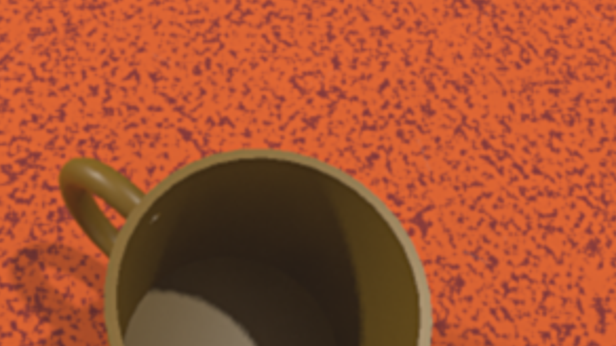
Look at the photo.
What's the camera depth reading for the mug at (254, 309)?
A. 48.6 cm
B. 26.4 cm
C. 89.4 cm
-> B.
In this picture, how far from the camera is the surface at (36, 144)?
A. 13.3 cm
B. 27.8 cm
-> B.
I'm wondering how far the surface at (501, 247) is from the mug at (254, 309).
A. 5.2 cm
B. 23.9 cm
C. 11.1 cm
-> C.
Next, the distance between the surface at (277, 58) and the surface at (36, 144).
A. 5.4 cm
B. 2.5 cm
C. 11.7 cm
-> C.
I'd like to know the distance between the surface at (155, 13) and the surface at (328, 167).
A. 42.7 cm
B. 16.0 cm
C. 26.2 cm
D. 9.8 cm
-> B.
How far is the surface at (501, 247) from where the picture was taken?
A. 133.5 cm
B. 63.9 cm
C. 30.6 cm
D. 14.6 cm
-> C.
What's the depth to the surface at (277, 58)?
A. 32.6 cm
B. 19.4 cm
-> A.
